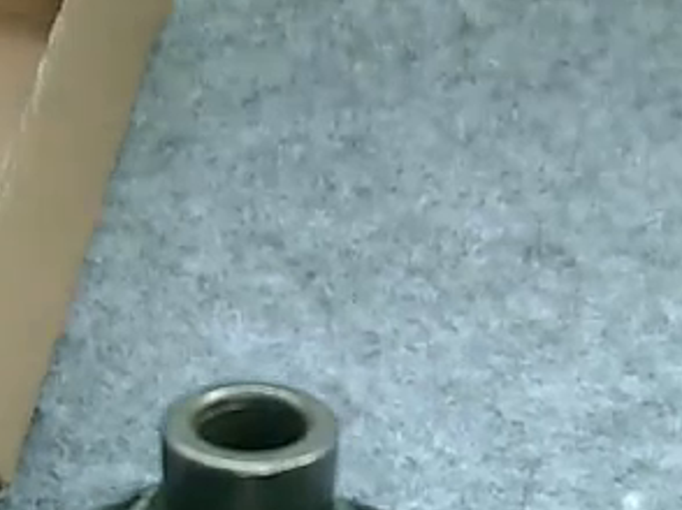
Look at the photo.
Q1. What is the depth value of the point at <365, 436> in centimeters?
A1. 22.5 centimetres

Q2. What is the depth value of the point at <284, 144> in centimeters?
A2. 26.5 centimetres

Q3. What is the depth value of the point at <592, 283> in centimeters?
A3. 24.2 centimetres

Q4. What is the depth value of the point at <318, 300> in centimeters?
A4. 24.2 centimetres

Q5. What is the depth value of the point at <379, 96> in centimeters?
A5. 27.1 centimetres

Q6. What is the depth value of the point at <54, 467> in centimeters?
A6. 22.5 centimetres

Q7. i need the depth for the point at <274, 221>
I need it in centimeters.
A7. 25.4 centimetres

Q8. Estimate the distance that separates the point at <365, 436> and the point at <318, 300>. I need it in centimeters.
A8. 3.5 centimetres

